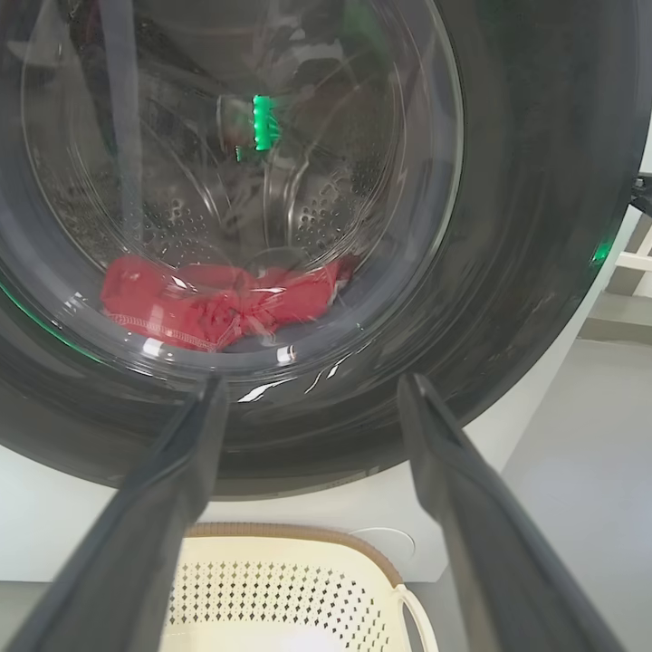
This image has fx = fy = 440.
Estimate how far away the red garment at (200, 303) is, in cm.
35.0
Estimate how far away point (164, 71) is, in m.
0.282
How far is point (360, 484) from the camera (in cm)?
42.7
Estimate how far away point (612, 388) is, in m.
1.114
